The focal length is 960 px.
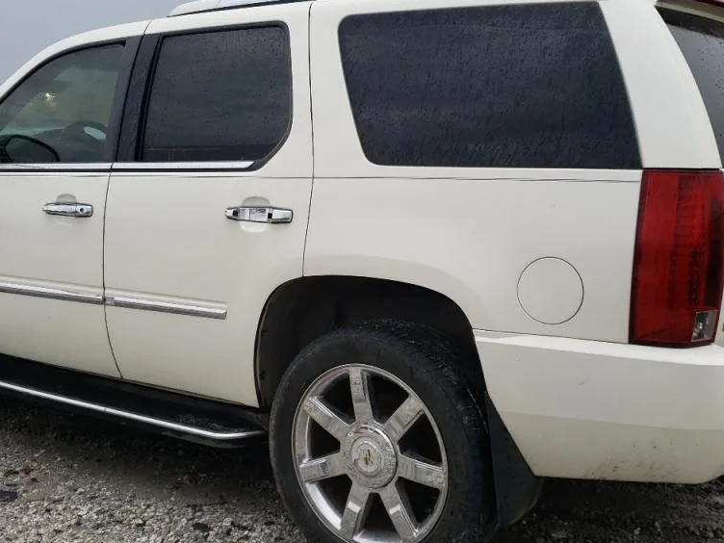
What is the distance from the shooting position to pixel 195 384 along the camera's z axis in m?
3.53

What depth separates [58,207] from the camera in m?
3.82

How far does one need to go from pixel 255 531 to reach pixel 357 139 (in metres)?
1.49

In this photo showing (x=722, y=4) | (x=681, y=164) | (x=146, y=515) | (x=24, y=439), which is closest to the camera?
(x=681, y=164)

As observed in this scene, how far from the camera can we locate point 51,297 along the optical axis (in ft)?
12.7

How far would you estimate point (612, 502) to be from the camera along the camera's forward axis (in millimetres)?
3841

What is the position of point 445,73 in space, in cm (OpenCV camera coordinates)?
(26, -62, 303)

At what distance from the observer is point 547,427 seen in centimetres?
276

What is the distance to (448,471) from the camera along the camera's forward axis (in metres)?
2.91

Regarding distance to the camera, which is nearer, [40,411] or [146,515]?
[146,515]

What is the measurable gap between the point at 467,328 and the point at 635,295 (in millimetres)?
651

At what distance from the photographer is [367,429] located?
309 centimetres

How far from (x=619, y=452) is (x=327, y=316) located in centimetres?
116

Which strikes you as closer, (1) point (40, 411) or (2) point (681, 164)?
(2) point (681, 164)

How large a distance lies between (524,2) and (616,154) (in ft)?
1.90

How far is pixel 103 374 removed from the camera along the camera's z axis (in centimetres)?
385

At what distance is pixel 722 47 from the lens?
3126mm

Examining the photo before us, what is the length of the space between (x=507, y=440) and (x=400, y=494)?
0.43 metres

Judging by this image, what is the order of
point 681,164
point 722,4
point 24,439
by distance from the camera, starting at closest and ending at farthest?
point 681,164 → point 722,4 → point 24,439

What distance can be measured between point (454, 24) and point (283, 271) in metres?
0.97

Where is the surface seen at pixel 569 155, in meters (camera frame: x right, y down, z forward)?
(0.59, -0.33, 2.74)

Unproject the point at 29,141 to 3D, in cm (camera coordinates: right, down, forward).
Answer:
(-145, -57, 412)

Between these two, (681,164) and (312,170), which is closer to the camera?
(681,164)
